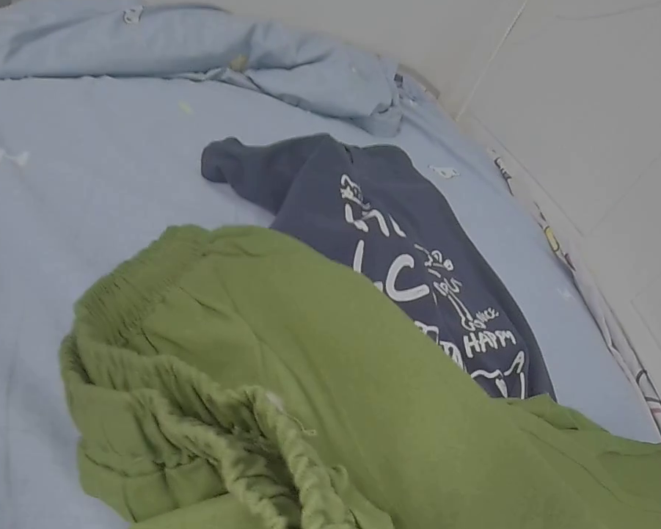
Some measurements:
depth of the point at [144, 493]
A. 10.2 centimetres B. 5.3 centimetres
A
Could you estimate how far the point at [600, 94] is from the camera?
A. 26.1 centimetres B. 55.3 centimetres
B
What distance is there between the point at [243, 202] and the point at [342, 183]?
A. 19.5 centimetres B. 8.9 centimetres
B
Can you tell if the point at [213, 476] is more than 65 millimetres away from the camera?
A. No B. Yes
B
